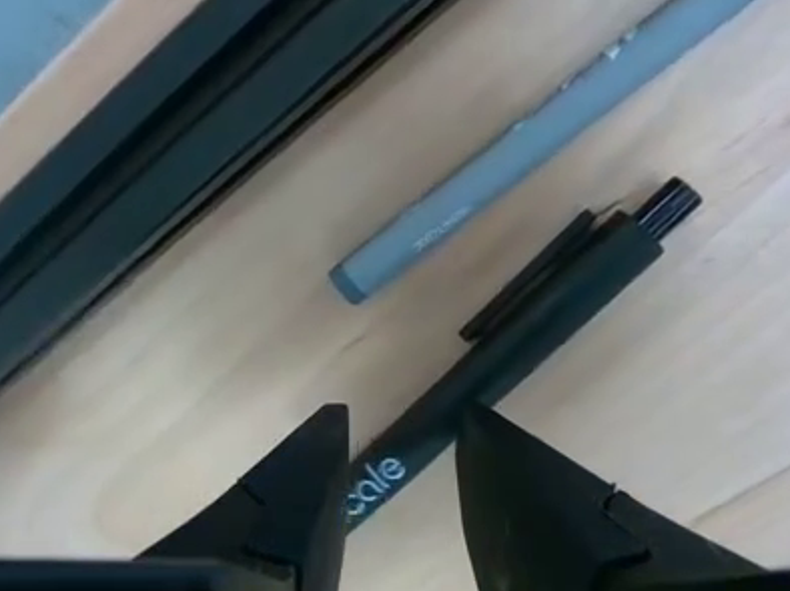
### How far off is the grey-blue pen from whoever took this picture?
4.2 inches

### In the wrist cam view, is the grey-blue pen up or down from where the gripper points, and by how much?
1.4 inches up

